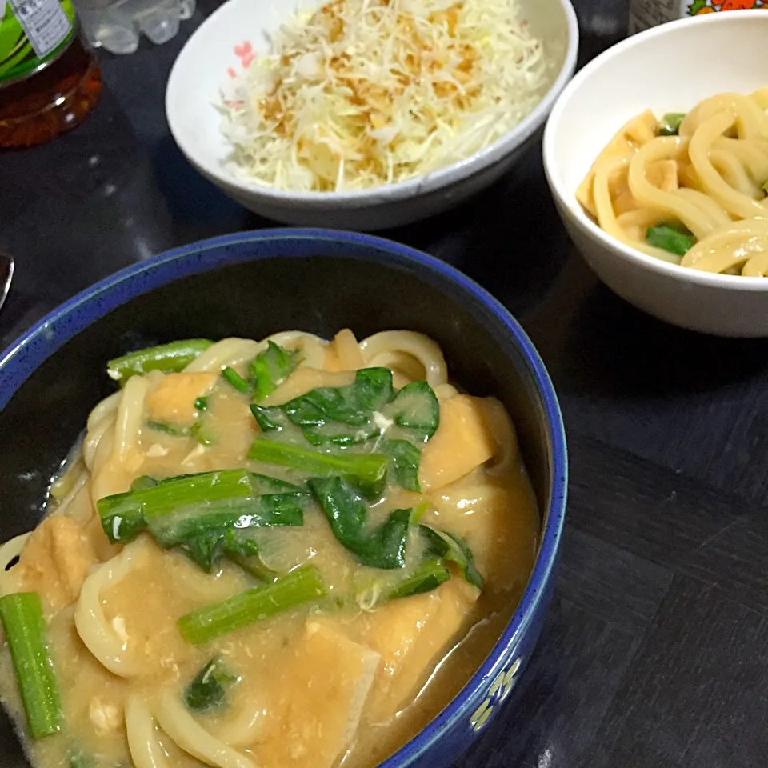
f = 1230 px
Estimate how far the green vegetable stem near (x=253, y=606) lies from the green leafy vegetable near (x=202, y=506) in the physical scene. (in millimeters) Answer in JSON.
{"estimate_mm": 30}
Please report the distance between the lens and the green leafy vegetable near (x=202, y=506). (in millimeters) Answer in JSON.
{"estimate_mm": 325}
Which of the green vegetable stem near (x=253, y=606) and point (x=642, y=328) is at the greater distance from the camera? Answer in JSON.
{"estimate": "point (x=642, y=328)"}
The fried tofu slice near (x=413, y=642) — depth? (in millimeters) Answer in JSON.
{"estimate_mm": 309}
